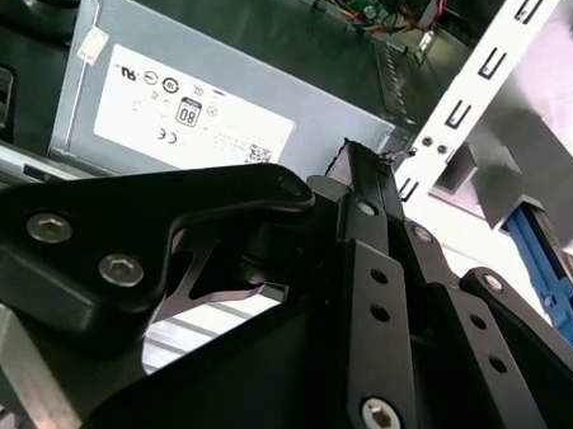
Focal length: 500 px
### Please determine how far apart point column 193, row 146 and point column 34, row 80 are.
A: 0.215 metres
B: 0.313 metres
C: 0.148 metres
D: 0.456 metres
C

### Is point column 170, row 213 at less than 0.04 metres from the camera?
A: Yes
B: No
B

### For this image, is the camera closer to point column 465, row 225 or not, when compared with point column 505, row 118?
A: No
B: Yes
A

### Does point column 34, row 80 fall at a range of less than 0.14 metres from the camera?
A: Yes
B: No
B

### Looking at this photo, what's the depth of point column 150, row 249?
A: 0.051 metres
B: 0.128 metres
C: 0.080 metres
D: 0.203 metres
C

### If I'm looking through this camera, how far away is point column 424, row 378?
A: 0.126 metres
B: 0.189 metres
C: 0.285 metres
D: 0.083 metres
D

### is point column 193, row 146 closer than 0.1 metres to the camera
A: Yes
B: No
B

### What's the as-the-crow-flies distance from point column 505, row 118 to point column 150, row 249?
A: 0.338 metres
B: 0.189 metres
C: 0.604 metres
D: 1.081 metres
A

